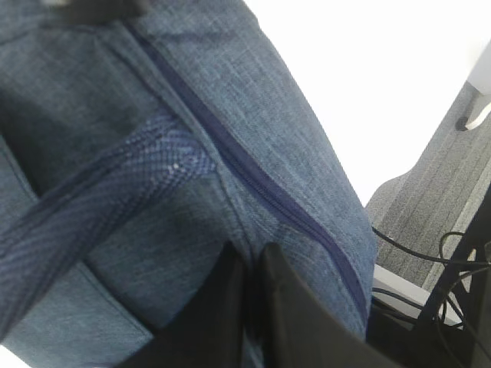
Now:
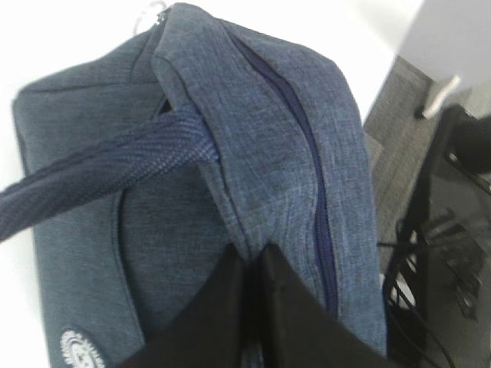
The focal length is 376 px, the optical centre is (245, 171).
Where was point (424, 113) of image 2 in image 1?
[467, 125]
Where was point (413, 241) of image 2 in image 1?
[470, 258]
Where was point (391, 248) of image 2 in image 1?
[444, 263]
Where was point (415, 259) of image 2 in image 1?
[470, 278]
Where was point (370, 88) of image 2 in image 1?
[448, 94]
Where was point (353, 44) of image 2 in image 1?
[434, 46]
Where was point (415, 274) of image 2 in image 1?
[468, 292]
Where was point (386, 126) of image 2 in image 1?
hidden
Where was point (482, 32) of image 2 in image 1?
out of view
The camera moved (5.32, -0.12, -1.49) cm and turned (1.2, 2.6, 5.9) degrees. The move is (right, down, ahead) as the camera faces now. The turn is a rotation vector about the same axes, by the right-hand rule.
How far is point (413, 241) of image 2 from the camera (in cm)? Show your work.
Same point in image 1: (470, 258)
Lens distortion: small
With the camera's turn undone = (470, 258) rotated by (-1.2, -2.6, -5.9) degrees = (456, 242)
Shift in x = 456 − 413 = 43 px
Pixels from centre = 456 − 245 = 211 px
Depth = (focal length × move right − pixels from centre × move ahead) ÷ shift = (376 × 5.32 − 211 × (-1.49)) ÷ 43 = (2000.32 − (-314.39)) ÷ 43 = 2314.71 ÷ 43 = 53.8 cm
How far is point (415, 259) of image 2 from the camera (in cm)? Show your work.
Same point in image 1: (470, 278)
Lens distortion: small
With the camera's turn undone = (470, 278) rotated by (-1.2, -2.6, -5.9) degrees = (458, 261)
Shift in x = 458 − 415 = 43 px
Pixels from centre = 458 − 245 = 213 px
Depth = (focal length × move right − pixels from centre × move ahead) ÷ shift = (376 × 5.32 − 213 × (-1.49)) ÷ 43 = (2000.32 − (-317.37)) ÷ 43 = 2317.69 ÷ 43 = 53.9 cm
